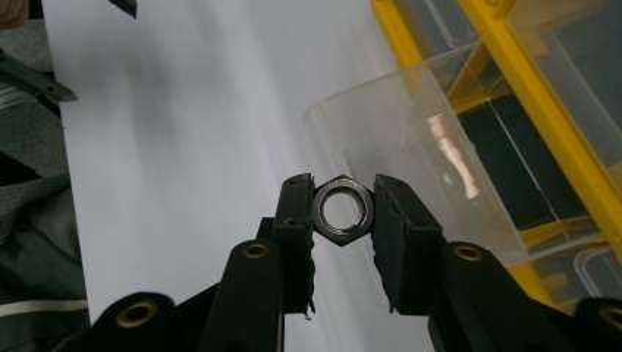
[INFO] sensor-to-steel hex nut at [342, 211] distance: 26.9 cm.
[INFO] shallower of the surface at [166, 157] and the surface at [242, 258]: The surface at [242, 258].
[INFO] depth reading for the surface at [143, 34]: 34.8 cm.
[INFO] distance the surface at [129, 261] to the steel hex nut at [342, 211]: 19.0 cm.
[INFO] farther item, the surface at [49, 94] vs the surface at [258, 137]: The surface at [258, 137].
